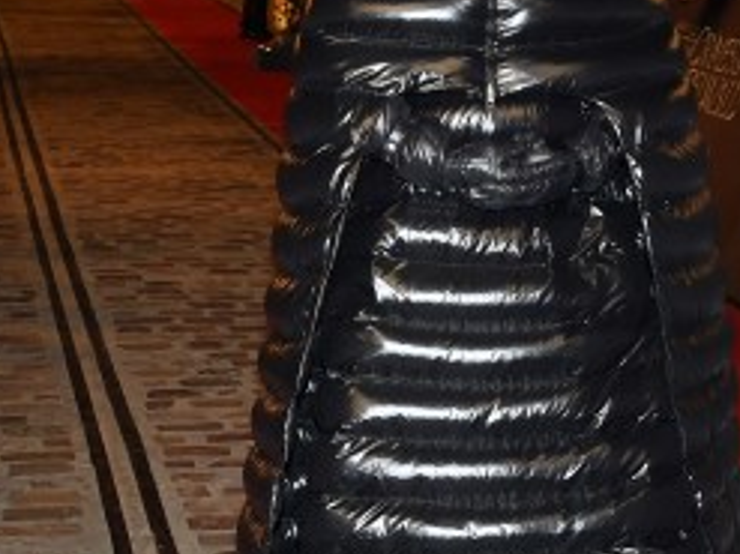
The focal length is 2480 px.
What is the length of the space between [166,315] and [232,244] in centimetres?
211

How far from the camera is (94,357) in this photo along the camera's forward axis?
10.6m

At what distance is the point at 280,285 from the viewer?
5.21 meters

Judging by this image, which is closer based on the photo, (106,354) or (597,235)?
(597,235)

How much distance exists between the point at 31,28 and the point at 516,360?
23.4 m

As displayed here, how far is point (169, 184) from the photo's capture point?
15.9m

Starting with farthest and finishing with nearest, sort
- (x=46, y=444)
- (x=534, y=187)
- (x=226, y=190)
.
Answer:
(x=226, y=190) > (x=46, y=444) > (x=534, y=187)

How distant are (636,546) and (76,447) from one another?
13.9ft

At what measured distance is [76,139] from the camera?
59.2 ft

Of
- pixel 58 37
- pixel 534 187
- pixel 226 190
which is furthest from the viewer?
pixel 58 37

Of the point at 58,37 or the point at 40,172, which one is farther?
the point at 58,37

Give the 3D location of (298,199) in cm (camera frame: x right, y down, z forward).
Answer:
(-15, -16, 513)

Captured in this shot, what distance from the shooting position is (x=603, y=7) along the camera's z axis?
199 inches

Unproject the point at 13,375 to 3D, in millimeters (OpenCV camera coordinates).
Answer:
(-1453, 403, 10210)

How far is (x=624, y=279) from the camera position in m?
5.09

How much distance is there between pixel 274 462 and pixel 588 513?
2.15 feet

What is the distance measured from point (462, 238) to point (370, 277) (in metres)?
0.21

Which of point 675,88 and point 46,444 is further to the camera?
point 46,444

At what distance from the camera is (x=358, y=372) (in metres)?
5.04

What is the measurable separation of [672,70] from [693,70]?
27.6 ft

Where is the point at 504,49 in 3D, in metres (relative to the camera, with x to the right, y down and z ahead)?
(0.27, -0.46, 4.99)

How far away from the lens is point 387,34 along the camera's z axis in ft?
16.5

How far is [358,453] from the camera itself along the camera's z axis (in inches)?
198
